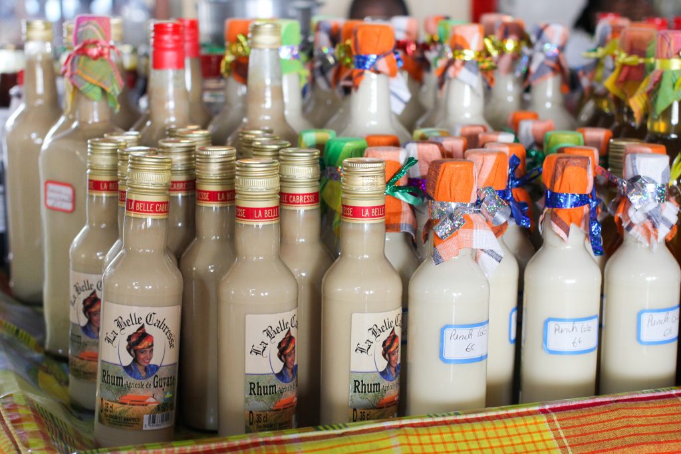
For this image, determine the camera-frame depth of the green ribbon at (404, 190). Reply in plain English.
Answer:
Along the camera's viewing axis, the green ribbon at (404, 190) is 994 millimetres out.
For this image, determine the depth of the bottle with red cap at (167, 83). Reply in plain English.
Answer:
Along the camera's viewing axis, the bottle with red cap at (167, 83) is 1222 millimetres out.
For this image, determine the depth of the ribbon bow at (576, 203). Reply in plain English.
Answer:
Along the camera's viewing axis, the ribbon bow at (576, 203) is 991 millimetres out.
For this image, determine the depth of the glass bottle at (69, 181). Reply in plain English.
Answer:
Along the camera's viewing axis, the glass bottle at (69, 181) is 1205 millimetres out.
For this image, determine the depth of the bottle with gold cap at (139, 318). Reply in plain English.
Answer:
Along the camera's viewing axis, the bottle with gold cap at (139, 318) is 967 millimetres out.
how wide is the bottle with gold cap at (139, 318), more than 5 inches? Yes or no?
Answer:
No
